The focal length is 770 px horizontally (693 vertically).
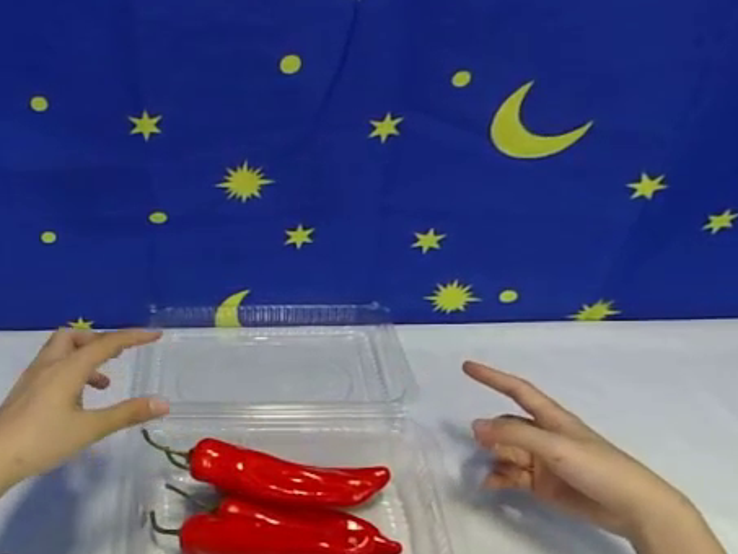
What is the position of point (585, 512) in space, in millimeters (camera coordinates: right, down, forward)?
(140, 177, 574)

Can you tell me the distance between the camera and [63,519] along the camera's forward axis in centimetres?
53.7

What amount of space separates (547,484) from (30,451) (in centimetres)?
36.2

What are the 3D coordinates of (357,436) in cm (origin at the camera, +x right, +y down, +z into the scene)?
(-0.8, 14.1, 62.9)

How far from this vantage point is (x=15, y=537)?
0.52 meters

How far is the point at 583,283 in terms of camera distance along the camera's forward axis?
0.77 metres

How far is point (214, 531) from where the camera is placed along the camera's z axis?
49.1cm

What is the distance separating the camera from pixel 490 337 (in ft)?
2.54

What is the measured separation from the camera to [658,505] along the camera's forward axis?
1.666 ft

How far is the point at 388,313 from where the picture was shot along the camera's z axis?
0.76 metres

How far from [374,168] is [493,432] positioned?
0.26 metres

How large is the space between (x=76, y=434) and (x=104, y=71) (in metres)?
0.30

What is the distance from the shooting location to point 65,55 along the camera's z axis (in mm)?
529

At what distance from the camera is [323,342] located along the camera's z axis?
0.73 meters

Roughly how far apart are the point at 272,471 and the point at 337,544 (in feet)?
0.24

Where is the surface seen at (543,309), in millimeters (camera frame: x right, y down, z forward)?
(150, 35, 778)

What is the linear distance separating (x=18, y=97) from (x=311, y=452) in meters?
0.38
